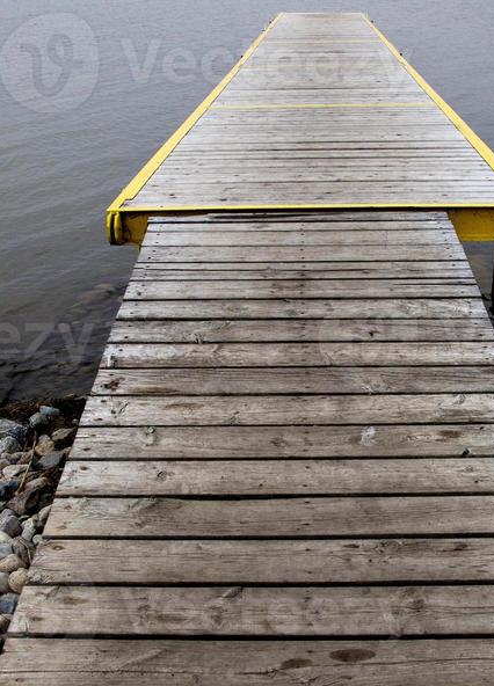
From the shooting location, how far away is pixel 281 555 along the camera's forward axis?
91.5 inches

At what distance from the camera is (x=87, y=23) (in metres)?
31.1

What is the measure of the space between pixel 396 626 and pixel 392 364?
1408 mm

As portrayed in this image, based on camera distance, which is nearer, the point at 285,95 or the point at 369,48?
the point at 285,95

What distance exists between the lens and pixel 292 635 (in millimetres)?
2064

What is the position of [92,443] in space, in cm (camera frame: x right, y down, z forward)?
(-61, 40, 292)

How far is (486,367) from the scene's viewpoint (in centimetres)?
320

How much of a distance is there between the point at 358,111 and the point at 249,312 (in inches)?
173

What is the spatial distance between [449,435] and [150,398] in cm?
127

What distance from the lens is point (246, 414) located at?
300 cm

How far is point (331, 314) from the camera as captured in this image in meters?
3.65

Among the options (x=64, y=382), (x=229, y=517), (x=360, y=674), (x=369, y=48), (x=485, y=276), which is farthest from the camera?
(x=369, y=48)

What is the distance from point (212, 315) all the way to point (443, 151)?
3.04 metres

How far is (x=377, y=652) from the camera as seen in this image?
6.53 feet

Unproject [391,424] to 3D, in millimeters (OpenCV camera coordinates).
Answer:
(582, 329, 2866)

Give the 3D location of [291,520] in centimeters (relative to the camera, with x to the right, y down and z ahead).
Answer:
(15, 61, 245)

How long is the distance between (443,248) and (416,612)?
2595 mm

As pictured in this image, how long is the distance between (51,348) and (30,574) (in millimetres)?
4457

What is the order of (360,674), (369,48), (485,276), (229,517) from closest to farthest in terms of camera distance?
(360,674) → (229,517) → (485,276) → (369,48)

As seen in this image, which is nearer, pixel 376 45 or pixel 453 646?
pixel 453 646

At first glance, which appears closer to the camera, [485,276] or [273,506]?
[273,506]

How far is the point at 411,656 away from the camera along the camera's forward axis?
197 cm

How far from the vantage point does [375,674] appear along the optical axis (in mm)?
1935
